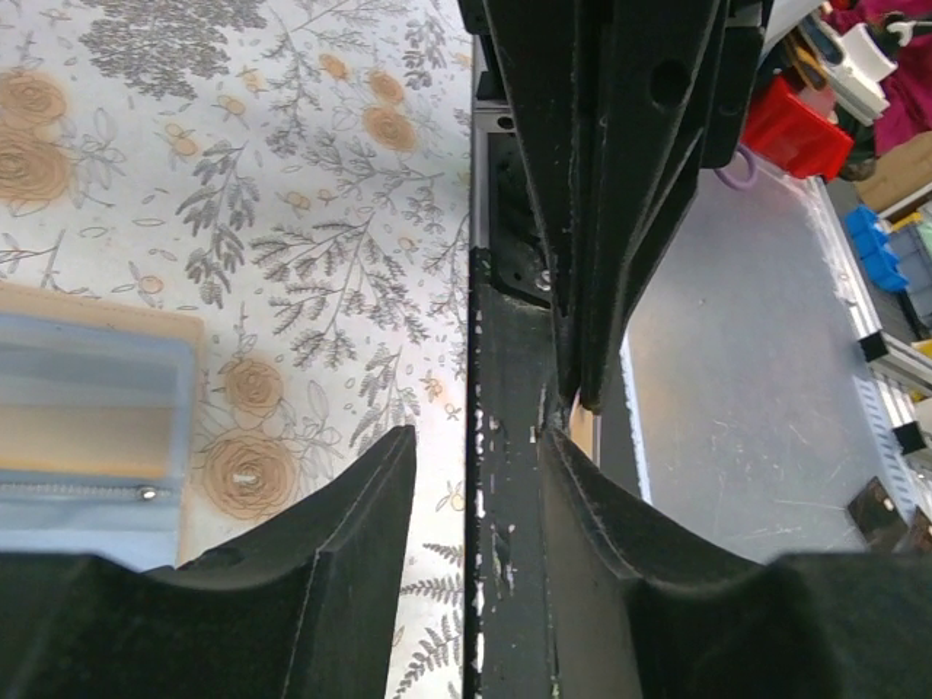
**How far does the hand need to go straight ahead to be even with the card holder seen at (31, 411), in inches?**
Around 1.9 inches forward.

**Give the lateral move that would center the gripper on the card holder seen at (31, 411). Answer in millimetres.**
Best guess: 166 millimetres to the left.

